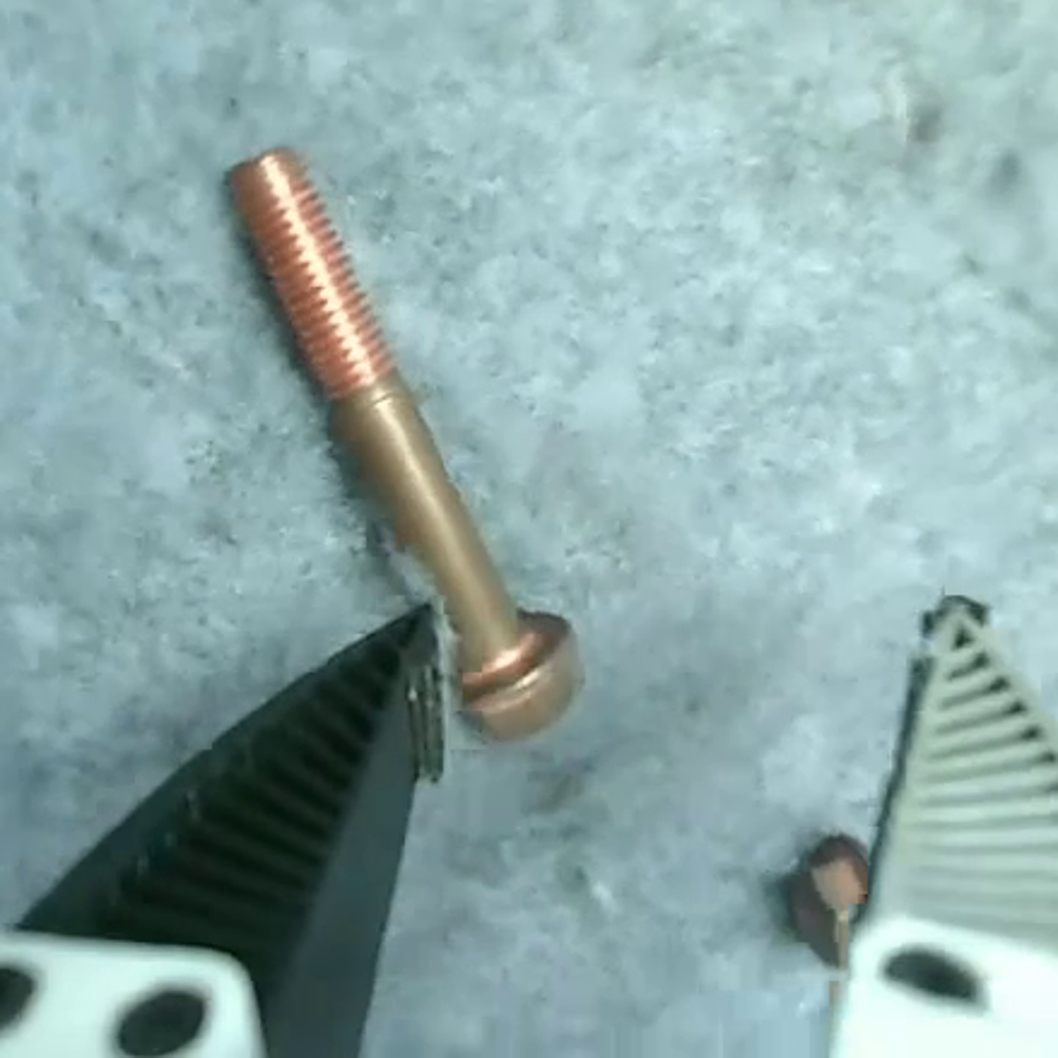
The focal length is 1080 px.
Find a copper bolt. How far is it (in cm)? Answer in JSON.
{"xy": [398, 444], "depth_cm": 12.8}
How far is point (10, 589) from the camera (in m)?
0.133
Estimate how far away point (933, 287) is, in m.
0.143
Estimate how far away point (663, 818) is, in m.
0.157
